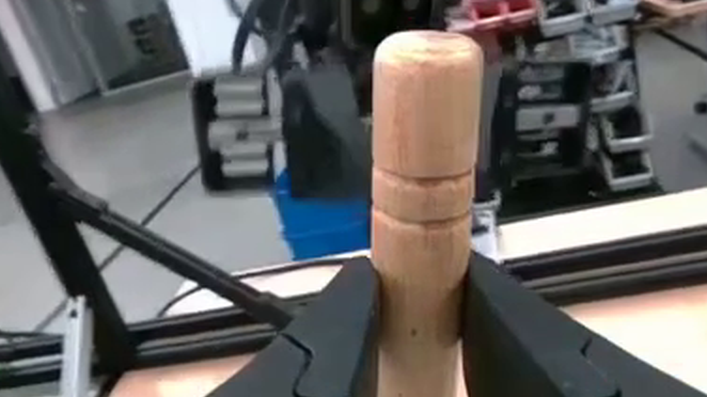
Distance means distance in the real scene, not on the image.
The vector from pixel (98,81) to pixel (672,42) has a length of 458.3 cm.
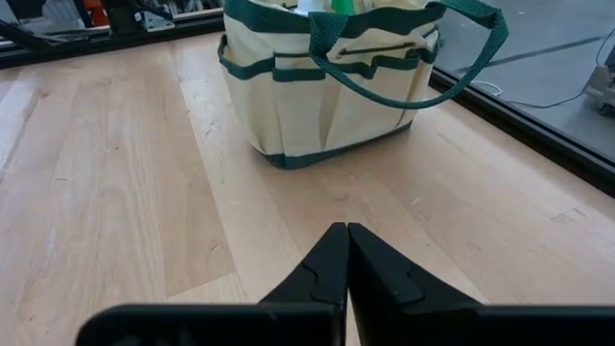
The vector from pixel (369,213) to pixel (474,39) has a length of 329.3 cm.
